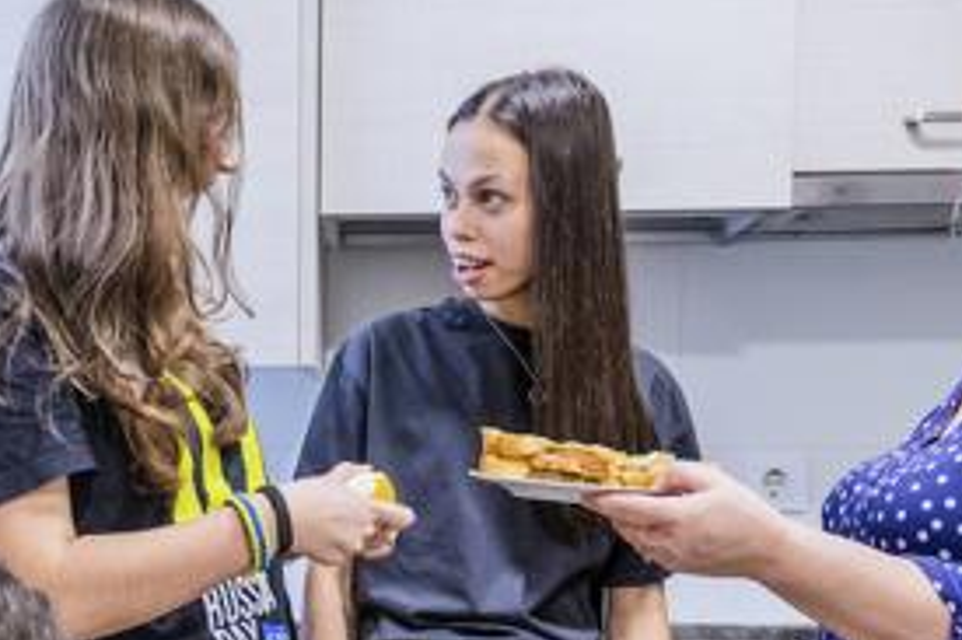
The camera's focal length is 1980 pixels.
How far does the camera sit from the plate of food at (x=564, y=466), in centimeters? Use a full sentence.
The z-distance from the camera to the plate of food at (x=564, y=466) is 179 centimeters.
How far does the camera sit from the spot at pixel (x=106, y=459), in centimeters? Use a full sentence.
The z-distance from the camera to the spot at pixel (x=106, y=459) is 175 centimeters.
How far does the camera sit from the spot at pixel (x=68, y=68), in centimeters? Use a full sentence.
The z-distance from the camera to the spot at pixel (x=68, y=68) is 178 centimeters.
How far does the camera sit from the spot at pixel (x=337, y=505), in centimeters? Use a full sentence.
The z-distance from the camera to the spot at pixel (x=337, y=505) is 178 centimeters.
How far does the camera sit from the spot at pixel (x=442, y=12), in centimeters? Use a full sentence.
The z-distance from the camera to the spot at pixel (x=442, y=12) is 250 centimeters.
